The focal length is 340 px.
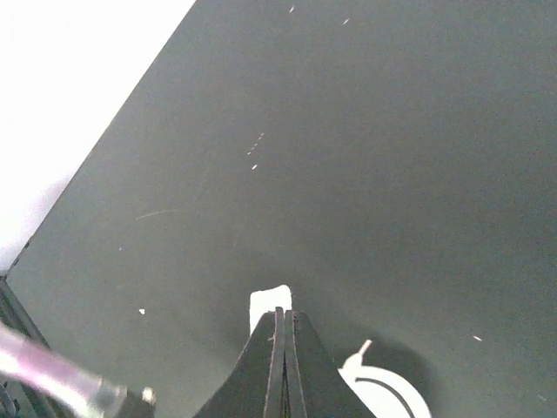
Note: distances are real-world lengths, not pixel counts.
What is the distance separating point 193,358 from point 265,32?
1.313 ft

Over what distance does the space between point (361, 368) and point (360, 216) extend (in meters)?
0.128

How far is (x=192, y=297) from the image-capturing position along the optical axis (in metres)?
0.353

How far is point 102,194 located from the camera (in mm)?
469

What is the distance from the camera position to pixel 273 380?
6.6cm

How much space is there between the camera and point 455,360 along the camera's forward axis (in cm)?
24.5

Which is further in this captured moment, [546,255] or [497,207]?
[497,207]

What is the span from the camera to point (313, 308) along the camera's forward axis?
29.9cm

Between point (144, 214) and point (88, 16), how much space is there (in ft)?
0.962

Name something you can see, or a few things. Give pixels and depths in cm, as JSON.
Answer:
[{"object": "white toe cap", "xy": [392, 396], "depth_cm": 21.9}]

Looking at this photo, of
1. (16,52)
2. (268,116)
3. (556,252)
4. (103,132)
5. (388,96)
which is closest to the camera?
(556,252)

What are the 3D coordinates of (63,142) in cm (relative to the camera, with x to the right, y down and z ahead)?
(-31.6, -10.1, 50.3)

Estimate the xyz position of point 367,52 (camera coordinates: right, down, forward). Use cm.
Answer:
(10.1, -17.1, 36.8)

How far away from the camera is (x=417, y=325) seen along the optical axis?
10.35 inches

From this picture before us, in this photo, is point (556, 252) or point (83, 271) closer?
point (556, 252)

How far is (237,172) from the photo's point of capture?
1.264 feet

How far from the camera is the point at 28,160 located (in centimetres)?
47.9

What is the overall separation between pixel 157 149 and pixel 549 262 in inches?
16.87
